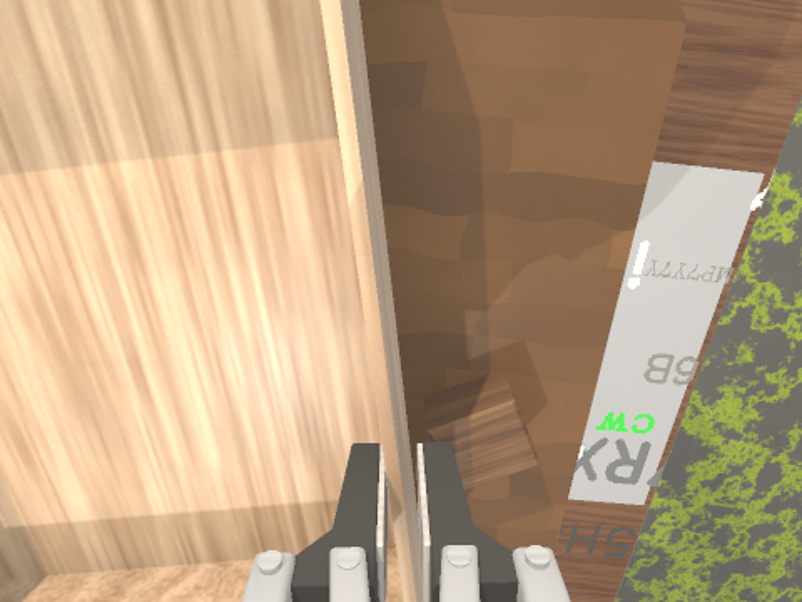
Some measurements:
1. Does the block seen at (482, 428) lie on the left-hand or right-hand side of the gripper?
Hmm, right.
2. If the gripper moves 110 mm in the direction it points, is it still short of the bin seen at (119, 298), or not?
No
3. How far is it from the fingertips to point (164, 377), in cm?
About 10.6 cm.
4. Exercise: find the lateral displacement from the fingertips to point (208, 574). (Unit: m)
That's 0.083 m left.
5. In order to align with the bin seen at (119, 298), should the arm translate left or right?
Should be left.
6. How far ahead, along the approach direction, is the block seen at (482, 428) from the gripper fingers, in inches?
That'd be 1.4 in.
